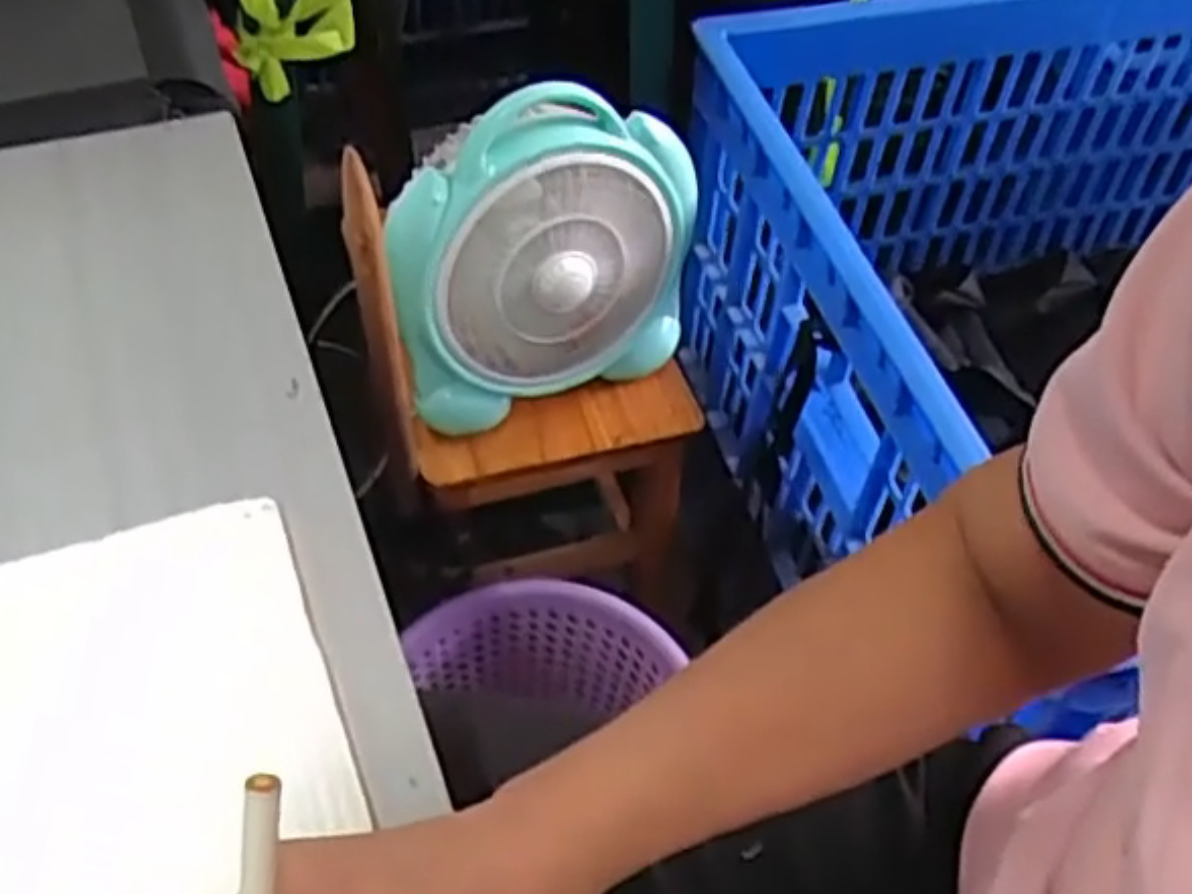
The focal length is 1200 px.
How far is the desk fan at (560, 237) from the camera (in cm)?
87.5
